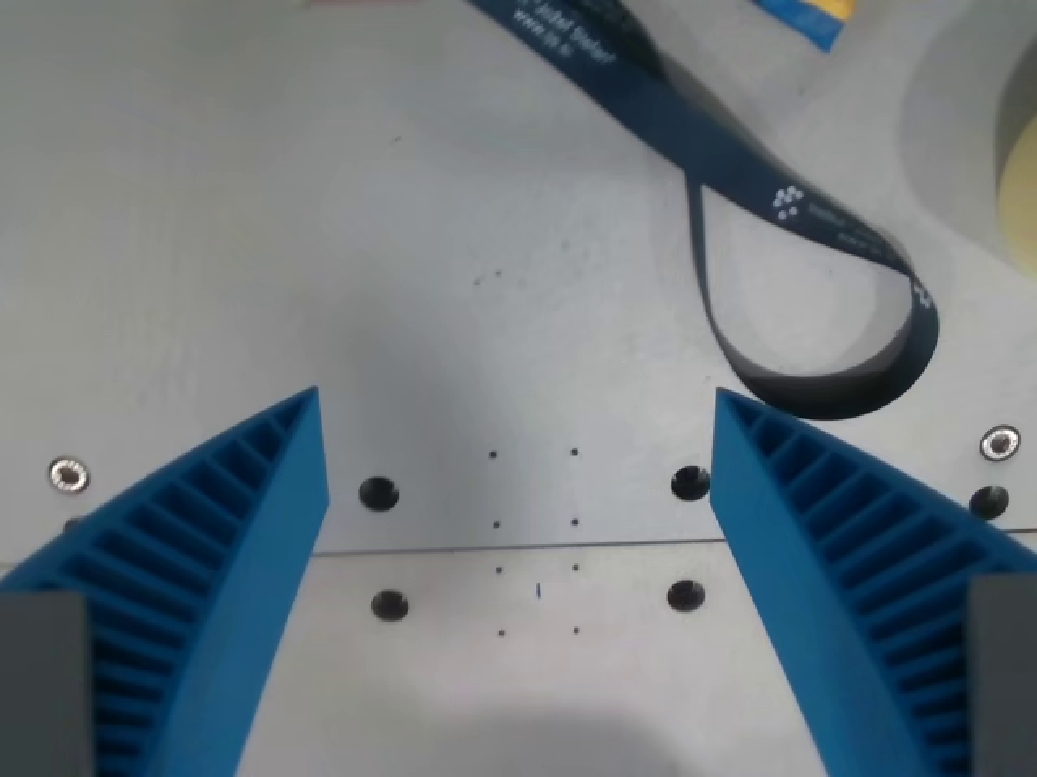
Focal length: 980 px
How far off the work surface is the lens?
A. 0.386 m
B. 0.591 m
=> A.
